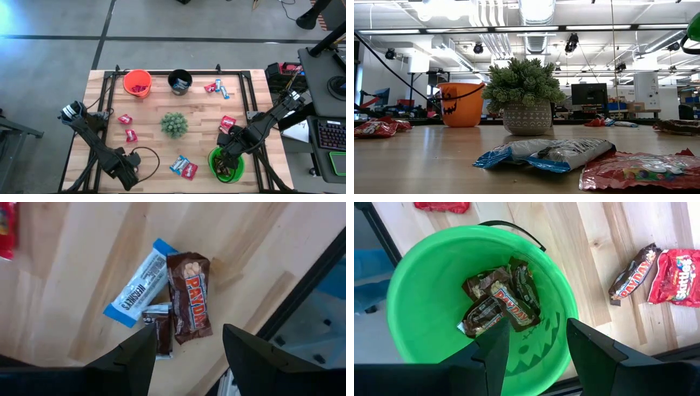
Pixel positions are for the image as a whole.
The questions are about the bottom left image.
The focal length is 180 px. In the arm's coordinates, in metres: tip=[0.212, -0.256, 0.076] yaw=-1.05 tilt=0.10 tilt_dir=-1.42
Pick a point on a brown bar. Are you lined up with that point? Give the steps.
Brown bar: pixel (190, 293)
Spot straight below the gripper: (180, 298)
Offset right in the picture ≈ 0.009 m
Offset up in the picture ≈ 0.005 m
Picture right, in the arm's axes = (cos(yaw), sin(yaw)) = (cos(-1.05), sin(-1.05)) = (0.498, -0.867)
Picture up, in the arm's axes = (-sin(yaw), cos(yaw)) = (0.867, 0.498)
Move = offset right · picture right + offset up · picture up = 0.009 · (0.498, -0.867) + 0.005 · (0.867, 0.498) = (0.009, -0.005) m
Target = tip + move = (0.212, -0.256) + (0.009, -0.005) = (0.221, -0.261) m
Distance to move = √(0.009² + (-0.005)²) = 0.010 m
Lined up (within 0.02 m)? 0.010 < 0.02, so yes
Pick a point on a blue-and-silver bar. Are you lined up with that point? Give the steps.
Blue-and-silver bar: pixel (138, 283)
Spot straight below the gripper: (180, 298)
Offset right in the picture ≈ -0.039 m
Offset up in the picture ≈ 0.011 m
Picture right, in the arm's axes = (cos(yaw), sin(yaw)) = (cos(-1.05), sin(-1.05)) = (0.498, -0.867)
Picture up, in the arm's axes = (-sin(yaw), cos(yaw)) = (0.867, 0.498)
Move = offset right · picture right + offset up · picture up = -0.039 · (0.498, -0.867) + 0.011 · (0.867, 0.498) = (-0.010, 0.039) m
Target = tip + move = (0.212, -0.256) + (-0.010, 0.039) = (0.202, -0.217) m
Distance to move = √((-0.010)² + 0.039²) = 0.040 m
Lined up (within 0.02 m)? 0.040 ≥ 0.02, so no
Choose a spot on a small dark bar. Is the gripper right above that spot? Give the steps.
Small dark bar: pixel (162, 331)
Spot straight below the gripper: (180, 298)
Offset right in the picture ≈ -0.018 m
Offset up in the picture ≈ -0.041 m
Picture right, in the arm's axes = (cos(yaw), sin(yaw)) = (cos(-1.05), sin(-1.05)) = (0.498, -0.867)
Picture up, in the arm's axes = (-sin(yaw), cos(yaw)) = (0.867, 0.498)
Move = offset right · picture right + offset up · picture up = -0.018 · (0.498, -0.867) + (-0.041) · (0.867, 0.498) = (-0.045, -0.005) m
Target = tip + move = (0.212, -0.256) + (-0.045, -0.005) = (0.167, -0.261) m
Distance to move = √((-0.045)² + (-0.005)²) = 0.045 m
Lined up (within 0.02 m)? 0.045 ≥ 0.02, so no
